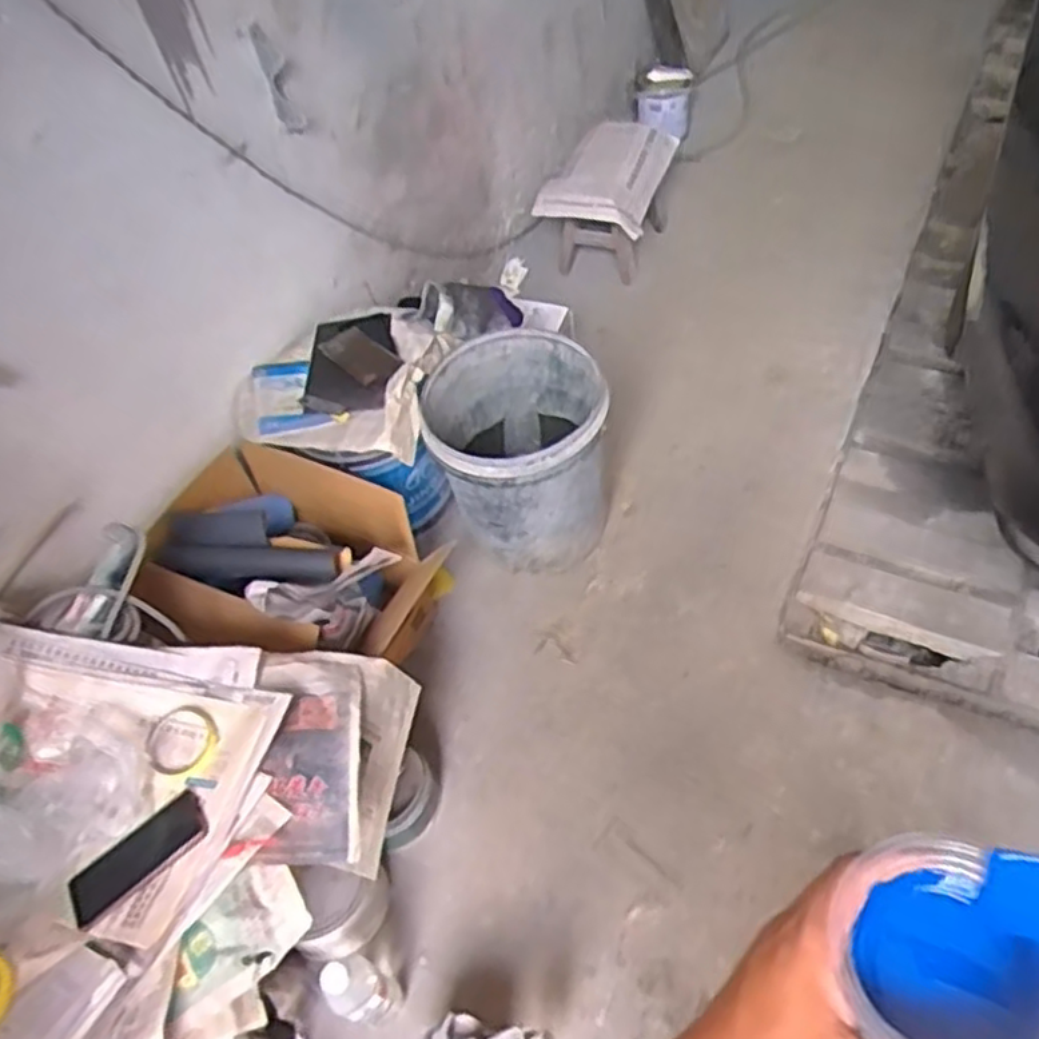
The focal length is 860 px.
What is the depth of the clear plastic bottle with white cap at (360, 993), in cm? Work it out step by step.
Edges: (318, 989), (400, 989)
Actual span ≈ 10.6 cm
Span in the image = 400 - 318 = 82 px
Depth = focal length × actual span / span in the image = 860 × 10.6 / 82 = 111.2 cm
